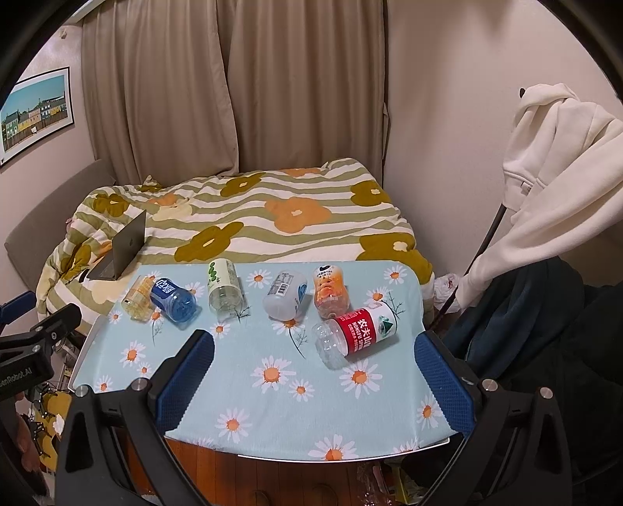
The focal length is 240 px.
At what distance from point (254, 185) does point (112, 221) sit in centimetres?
86.5

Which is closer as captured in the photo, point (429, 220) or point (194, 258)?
point (194, 258)

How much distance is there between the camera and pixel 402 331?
393 mm

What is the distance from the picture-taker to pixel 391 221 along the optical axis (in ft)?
3.025

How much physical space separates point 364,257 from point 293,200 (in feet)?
1.945

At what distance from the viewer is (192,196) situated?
1.248 meters

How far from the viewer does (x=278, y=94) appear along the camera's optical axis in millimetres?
1231

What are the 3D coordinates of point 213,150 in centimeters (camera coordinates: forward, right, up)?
(137.4, -66.1, 77.2)

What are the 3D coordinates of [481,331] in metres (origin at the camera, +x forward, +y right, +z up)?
(0.281, 0.250, -0.099)

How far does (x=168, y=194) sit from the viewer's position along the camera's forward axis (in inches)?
49.39

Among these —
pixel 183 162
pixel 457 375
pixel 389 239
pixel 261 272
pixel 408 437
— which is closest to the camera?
pixel 457 375

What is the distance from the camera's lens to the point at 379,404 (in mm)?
298

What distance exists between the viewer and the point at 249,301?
455 millimetres

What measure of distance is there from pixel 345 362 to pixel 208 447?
0.254 m

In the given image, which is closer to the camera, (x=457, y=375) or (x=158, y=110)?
(x=457, y=375)

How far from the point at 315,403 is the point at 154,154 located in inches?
75.40

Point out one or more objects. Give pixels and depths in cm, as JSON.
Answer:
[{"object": "red-labelled cup", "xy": [355, 336], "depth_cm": 33.3}]

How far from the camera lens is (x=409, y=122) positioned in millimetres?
1029
